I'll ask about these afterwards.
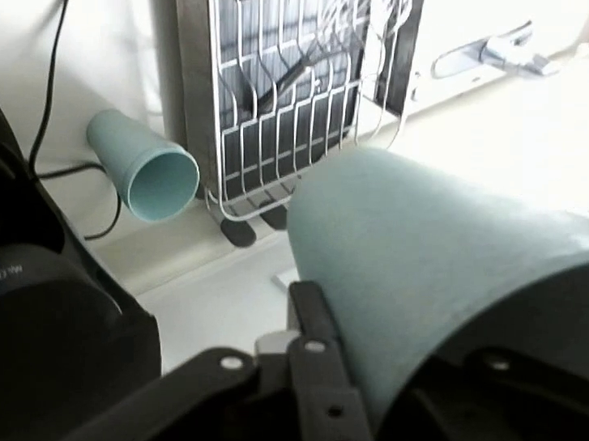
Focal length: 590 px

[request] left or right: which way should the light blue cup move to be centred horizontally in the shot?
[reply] right
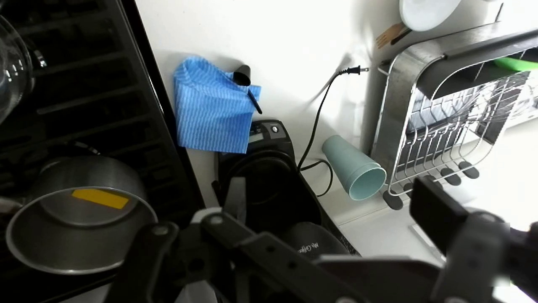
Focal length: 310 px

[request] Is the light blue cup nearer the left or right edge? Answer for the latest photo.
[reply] right
